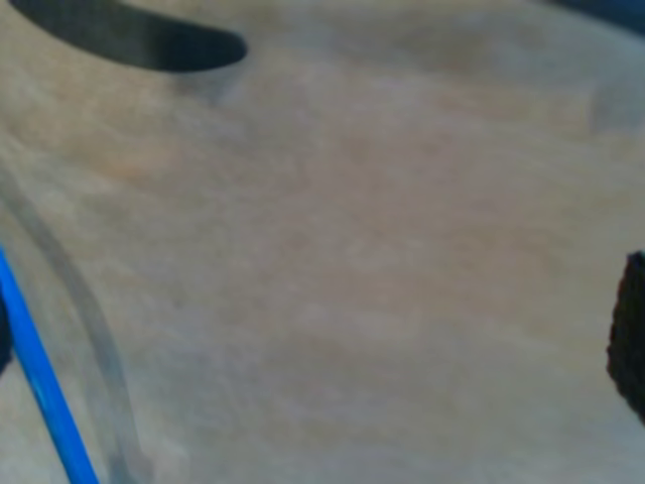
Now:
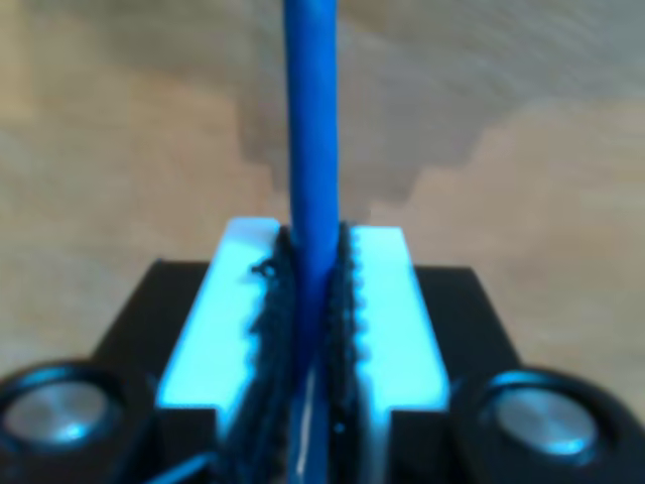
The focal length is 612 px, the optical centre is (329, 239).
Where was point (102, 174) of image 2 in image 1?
[39, 253]
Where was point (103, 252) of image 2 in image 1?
[37, 311]
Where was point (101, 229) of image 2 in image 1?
[36, 293]
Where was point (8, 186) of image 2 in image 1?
out of view
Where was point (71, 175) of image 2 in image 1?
[17, 252]
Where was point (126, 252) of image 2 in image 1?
[54, 312]
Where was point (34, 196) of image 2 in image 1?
out of view
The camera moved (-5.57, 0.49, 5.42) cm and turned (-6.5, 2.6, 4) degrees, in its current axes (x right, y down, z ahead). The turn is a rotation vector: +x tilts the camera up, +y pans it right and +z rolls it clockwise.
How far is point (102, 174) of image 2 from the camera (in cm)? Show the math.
Match in image 1: (39, 253)
Lens distortion: small
Without the rotation = (39, 253) rotated by (6.5, -2.6, -4) degrees = (3, 205)
Shift in x = 3 - 102 = -99 px
Pixels from centre = 3 - 329 = -326 px
Depth = (focal length · move right - pixels from centre · move ahead) / shift = (612 · (-5.57) - (-326) · 5.42) / (-99) = (-3408.84 - (-1766.92)) / (-99) = -1641.92 / (-99) = 16.6 cm
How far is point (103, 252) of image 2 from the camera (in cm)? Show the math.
Match in image 1: (37, 311)
Lens distortion: small
Without the rotation = (37, 311) rotated by (6.5, -2.6, -4) degrees = (8, 264)
Shift in x = 8 - 103 = -95 px
Pixels from centre = 8 - 329 = -321 px
Depth = (focal length · move right - pixels from centre · move ahead) / shift = (612 · (-5.57) - (-321) · 5.42) / (-95) = (-3408.84 - (-1739.82)) / (-95) = -1669.02 / (-95) = 17.6 cm
